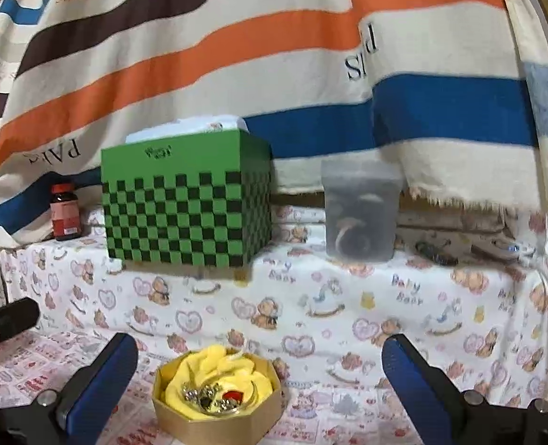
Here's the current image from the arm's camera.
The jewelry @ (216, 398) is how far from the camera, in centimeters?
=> 24.5 centimetres.
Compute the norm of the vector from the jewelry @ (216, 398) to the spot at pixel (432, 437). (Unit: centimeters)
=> 24.3 centimetres.
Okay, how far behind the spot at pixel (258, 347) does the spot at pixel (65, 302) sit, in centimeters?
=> 6.3 centimetres.
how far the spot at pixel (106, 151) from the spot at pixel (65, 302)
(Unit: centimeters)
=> 26.9 centimetres.
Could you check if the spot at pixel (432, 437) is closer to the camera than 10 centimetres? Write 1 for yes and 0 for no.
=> 1
